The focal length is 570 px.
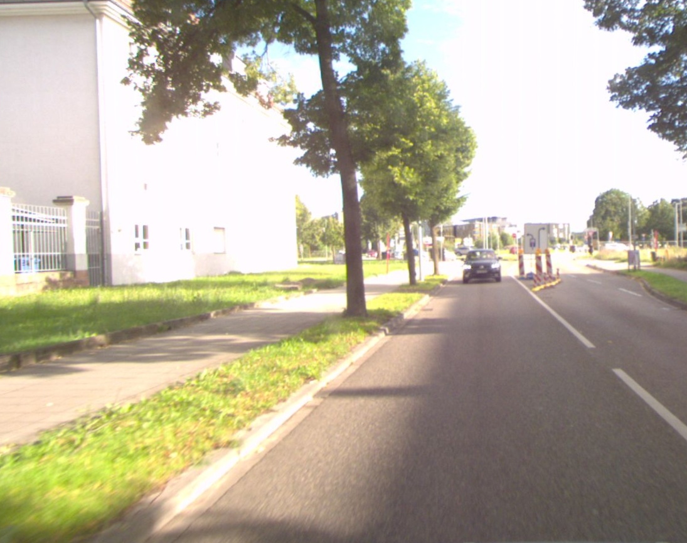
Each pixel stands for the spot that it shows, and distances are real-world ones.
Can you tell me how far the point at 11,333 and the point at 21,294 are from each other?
9.71 metres

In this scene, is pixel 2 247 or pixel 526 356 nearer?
pixel 526 356

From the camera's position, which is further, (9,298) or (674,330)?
(9,298)

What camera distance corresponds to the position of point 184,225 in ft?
104

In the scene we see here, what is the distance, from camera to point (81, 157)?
85.6 ft

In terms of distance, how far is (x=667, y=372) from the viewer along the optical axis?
7.06 metres

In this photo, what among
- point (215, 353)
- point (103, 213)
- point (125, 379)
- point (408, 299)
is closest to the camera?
point (125, 379)

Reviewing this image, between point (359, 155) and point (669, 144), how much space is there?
278 inches

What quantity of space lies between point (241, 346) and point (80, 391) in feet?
10.4

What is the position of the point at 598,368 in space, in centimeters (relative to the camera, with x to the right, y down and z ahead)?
(360, 138, 746)

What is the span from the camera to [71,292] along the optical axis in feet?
74.2

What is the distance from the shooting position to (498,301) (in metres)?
18.1

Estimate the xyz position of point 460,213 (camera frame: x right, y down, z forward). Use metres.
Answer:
(6.78, -3.27, 31.42)

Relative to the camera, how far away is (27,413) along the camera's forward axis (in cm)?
686

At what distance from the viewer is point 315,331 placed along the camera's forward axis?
11896 millimetres

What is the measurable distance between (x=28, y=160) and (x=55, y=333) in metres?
17.0

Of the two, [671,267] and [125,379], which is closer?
[125,379]

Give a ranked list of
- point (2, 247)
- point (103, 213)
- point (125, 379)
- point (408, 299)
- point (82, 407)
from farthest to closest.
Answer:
point (103, 213) > point (2, 247) > point (408, 299) > point (125, 379) > point (82, 407)

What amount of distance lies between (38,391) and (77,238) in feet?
57.1

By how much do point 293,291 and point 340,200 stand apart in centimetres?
894

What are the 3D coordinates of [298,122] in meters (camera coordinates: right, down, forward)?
(-0.84, -3.32, 13.17)

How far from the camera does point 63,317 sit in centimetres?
1497

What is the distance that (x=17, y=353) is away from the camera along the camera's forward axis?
33.5ft
